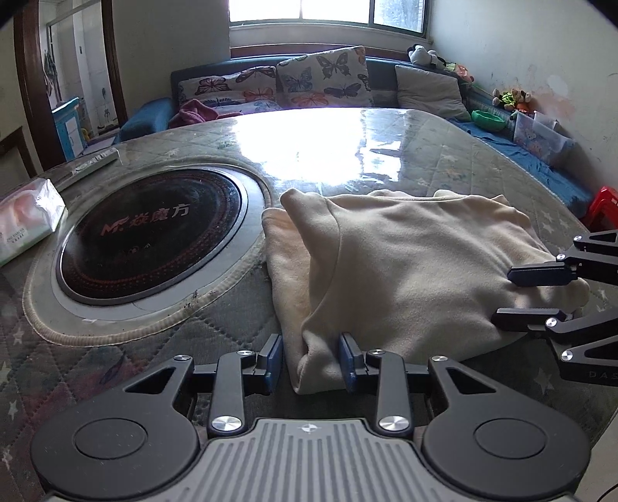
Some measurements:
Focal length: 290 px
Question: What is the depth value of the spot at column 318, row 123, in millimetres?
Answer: 463 mm

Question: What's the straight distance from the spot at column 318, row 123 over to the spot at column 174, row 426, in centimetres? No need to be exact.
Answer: 51 cm

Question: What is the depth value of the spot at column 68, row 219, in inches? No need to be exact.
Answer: 11 in

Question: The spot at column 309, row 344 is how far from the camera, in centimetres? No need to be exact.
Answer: 14 cm

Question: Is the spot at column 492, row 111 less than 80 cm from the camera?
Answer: no

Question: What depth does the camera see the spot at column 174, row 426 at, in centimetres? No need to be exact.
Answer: 5 cm

